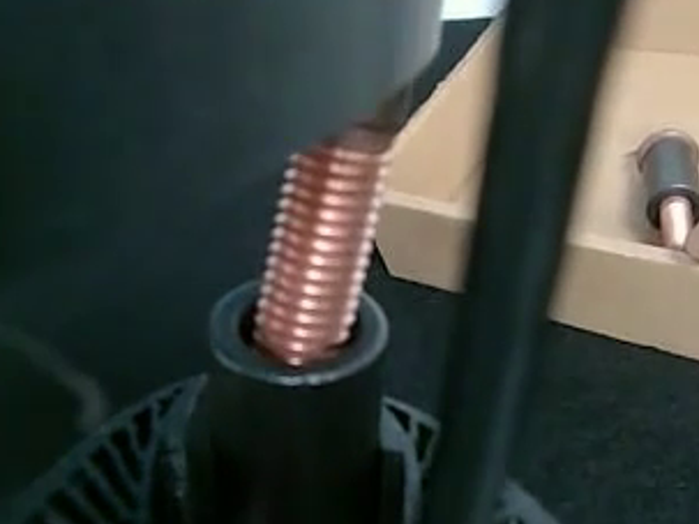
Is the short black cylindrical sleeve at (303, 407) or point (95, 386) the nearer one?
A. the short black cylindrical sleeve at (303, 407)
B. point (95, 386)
A
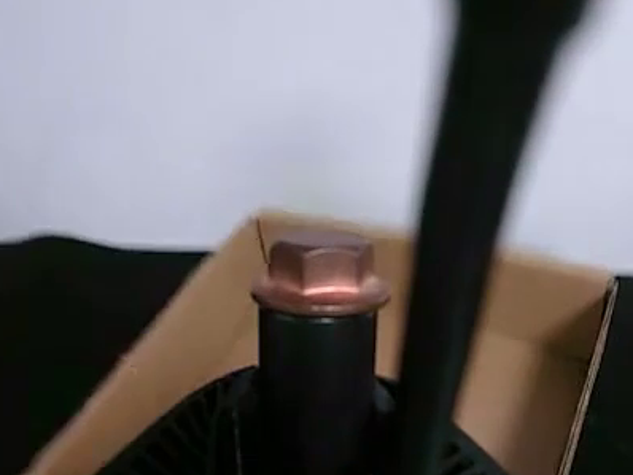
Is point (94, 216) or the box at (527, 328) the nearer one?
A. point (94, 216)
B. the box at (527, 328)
B
